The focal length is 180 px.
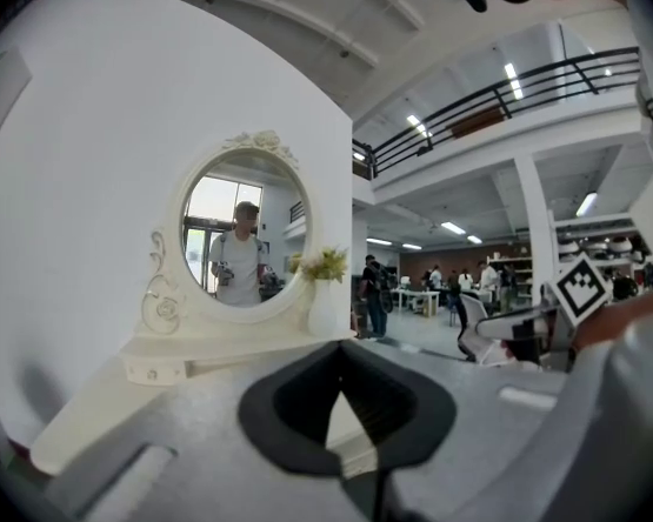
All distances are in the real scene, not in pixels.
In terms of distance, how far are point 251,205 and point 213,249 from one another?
9.46 inches

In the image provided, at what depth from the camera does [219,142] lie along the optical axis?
1.886ft

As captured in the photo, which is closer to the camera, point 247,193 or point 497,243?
point 247,193

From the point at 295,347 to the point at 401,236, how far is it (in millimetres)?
5791

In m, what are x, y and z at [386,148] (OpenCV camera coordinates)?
(1.350, -2.543, 3.481)

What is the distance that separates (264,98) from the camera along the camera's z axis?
66.5 cm

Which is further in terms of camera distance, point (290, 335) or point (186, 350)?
point (290, 335)

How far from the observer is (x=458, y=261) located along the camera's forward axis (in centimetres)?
581.7

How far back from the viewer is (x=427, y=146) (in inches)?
106.29

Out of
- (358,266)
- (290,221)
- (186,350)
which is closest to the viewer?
(186,350)

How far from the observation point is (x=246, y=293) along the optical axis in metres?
0.67

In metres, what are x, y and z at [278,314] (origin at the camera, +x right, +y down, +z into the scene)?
(-0.202, 0.225, 0.718)

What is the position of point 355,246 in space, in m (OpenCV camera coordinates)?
(0.848, -0.423, 5.054)

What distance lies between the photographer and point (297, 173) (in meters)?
0.77

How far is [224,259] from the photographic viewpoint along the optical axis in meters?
0.64

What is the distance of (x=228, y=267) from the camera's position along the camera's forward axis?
2.118 feet

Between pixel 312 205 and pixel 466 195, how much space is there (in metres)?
4.31

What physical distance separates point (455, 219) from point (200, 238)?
6.09 metres

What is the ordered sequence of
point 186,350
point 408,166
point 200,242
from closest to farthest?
point 186,350 < point 200,242 < point 408,166

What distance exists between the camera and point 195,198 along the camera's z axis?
57.2cm

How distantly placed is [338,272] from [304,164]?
544 mm

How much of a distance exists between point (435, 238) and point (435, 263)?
100.0 centimetres
